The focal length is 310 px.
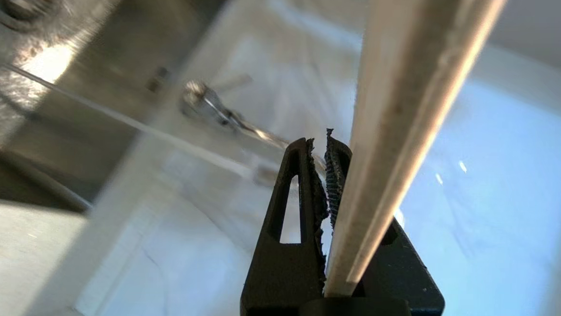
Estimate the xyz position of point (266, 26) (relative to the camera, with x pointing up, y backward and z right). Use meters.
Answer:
(0.295, -0.698, -0.031)

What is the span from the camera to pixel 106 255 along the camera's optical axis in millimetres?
576

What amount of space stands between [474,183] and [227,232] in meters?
0.490

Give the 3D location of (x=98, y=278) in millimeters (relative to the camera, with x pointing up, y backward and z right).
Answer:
(-221, -568, -334)

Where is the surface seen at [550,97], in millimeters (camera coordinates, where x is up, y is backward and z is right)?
(131, -641, 584)

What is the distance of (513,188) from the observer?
1.909ft

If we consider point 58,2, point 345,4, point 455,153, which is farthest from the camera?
point 345,4

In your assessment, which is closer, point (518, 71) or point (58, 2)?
point (58, 2)

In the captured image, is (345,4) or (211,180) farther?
(345,4)

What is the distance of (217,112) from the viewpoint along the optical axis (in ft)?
1.889

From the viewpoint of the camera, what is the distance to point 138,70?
55.9cm

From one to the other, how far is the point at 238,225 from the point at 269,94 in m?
0.275

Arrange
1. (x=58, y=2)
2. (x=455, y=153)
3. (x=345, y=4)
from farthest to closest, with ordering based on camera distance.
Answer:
(x=345, y=4)
(x=455, y=153)
(x=58, y=2)

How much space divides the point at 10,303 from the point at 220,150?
0.379 meters

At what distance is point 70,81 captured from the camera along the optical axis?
0.548 metres

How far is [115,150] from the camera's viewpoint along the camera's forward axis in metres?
0.522

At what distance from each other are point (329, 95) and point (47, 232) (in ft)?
1.743

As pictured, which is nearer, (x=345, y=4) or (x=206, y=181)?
(x=206, y=181)

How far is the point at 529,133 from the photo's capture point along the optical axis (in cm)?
61.6

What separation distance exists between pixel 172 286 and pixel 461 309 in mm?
515

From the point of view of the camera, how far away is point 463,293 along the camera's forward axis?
52.6 centimetres

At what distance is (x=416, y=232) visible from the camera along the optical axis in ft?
1.845

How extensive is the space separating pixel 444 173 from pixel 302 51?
39.3 cm
